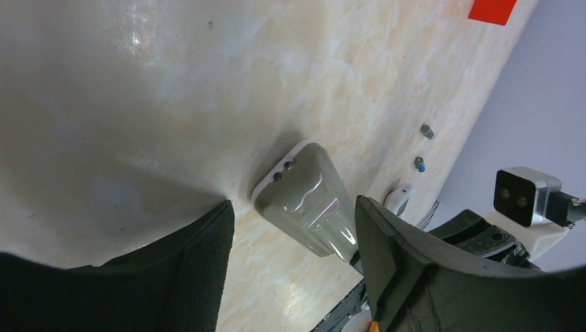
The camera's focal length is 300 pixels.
Compared with the fingertips, the small red cube at [489, 15] sits off to the side by 7.2 inches right.
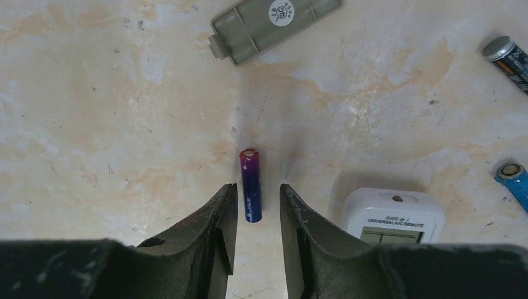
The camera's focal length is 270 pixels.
Compared with the fingertips, the blue battery at [510, 175] sits off to the side by 5.0 inches right.
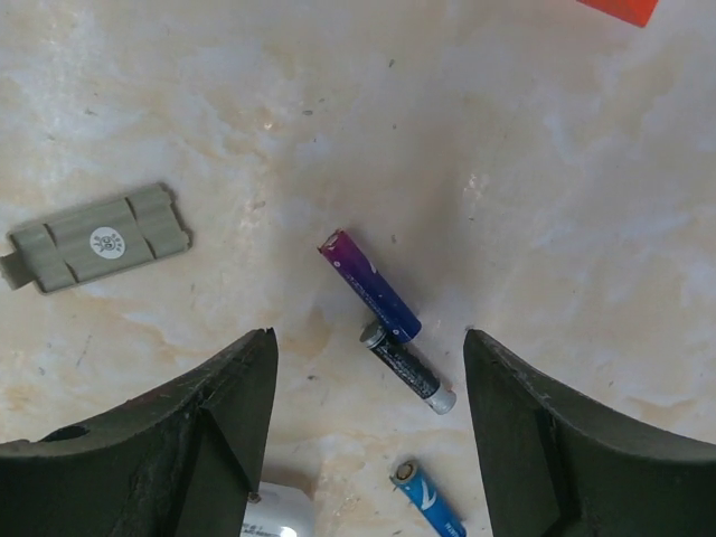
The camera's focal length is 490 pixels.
Compared with the fingertips, the blue battery at [341, 251] sits off to the side by 0.3 inches left.
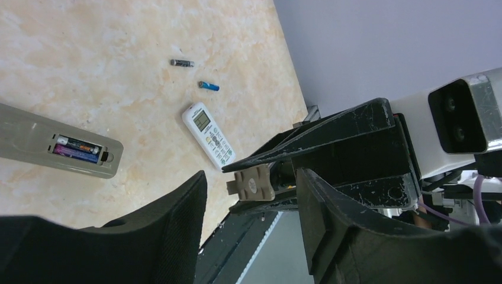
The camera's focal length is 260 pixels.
Compared with the fingertips, the blue battery at [204, 85] sits off to the side by 3.6 inches left.
